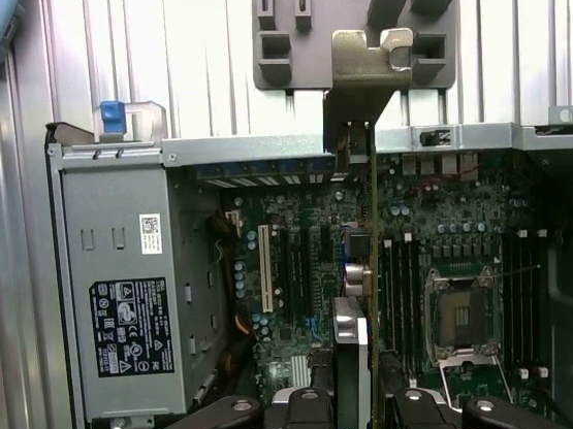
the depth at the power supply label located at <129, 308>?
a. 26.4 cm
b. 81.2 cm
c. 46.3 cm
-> a. 26.4 cm
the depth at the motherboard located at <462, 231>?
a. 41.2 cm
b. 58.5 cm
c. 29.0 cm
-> a. 41.2 cm
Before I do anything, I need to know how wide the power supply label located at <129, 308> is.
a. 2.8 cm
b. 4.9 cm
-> b. 4.9 cm
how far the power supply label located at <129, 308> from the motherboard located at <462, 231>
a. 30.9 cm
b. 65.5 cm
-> a. 30.9 cm
